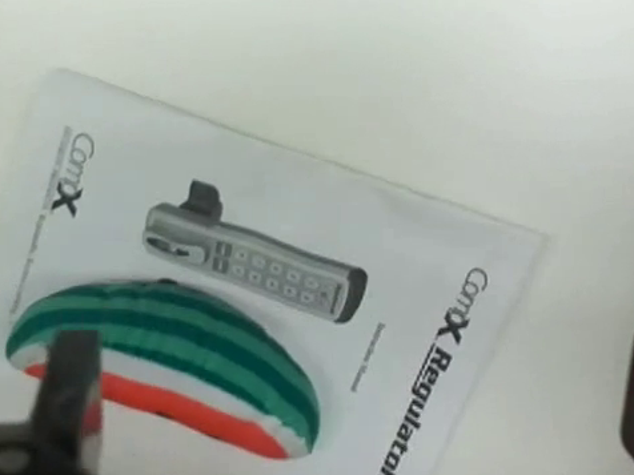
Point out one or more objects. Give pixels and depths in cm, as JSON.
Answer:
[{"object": "watermelon", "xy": [181, 341], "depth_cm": 38.0}]

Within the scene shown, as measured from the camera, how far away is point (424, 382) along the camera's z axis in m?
0.437

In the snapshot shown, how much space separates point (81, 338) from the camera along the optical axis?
0.484 feet

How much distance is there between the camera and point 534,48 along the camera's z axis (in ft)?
1.341

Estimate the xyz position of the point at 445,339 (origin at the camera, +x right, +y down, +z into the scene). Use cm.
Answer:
(5.4, 4.4, 43.2)

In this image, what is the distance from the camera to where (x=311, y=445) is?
41.5 cm

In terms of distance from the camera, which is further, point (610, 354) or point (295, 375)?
point (610, 354)

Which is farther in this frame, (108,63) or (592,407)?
(592,407)

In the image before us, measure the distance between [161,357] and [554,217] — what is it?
174mm

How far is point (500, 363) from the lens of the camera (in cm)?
43.9

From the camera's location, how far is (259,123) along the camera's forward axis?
41.2 cm

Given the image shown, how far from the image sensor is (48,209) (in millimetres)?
417

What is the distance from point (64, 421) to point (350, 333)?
0.313m

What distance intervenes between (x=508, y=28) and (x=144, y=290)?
181mm

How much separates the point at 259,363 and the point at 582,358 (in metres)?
0.144

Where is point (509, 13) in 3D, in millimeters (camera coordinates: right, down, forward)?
(75, -89, 405)

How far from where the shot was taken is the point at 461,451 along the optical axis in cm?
44.7
